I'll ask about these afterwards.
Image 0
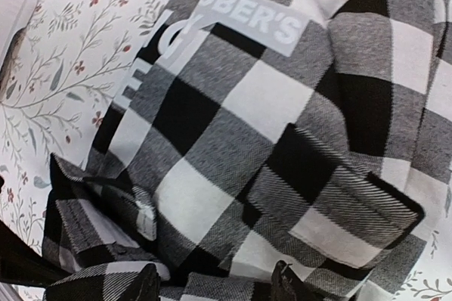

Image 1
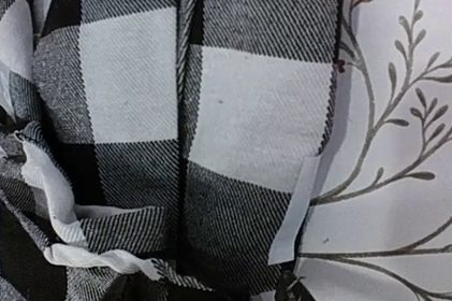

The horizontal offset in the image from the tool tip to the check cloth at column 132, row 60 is 0.021 m left.
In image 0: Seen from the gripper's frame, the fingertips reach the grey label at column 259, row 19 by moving 0.028 m right, 0.094 m up and 0.097 m forward.
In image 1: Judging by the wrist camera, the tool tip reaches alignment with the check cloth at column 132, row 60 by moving up.
